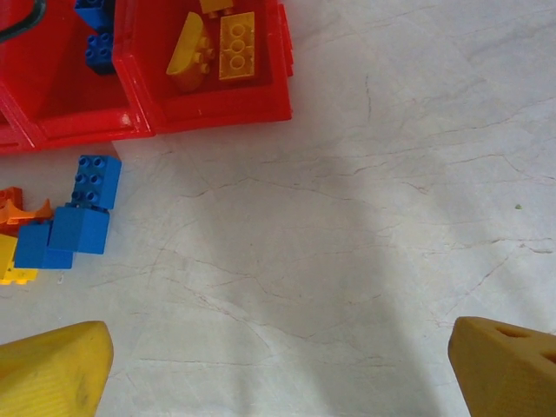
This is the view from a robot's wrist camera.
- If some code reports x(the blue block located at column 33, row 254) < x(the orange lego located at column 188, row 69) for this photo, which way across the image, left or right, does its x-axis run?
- right
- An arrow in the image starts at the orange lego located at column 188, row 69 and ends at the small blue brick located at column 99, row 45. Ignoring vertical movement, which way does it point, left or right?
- left
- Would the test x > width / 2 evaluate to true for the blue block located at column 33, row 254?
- no
